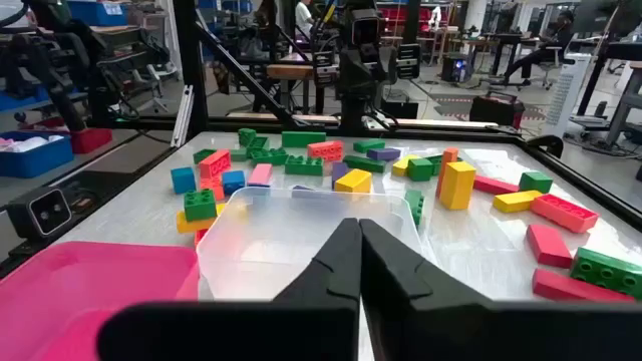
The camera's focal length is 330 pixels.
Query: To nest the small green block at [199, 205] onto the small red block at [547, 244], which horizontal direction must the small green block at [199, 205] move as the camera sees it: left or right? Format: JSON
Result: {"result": "right"}
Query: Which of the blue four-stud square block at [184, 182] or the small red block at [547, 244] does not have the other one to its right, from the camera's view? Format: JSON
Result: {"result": "the small red block"}
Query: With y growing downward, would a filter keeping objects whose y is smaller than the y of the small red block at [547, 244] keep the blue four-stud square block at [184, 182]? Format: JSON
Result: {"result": "yes"}
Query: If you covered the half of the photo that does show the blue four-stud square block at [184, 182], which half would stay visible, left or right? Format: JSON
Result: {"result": "right"}
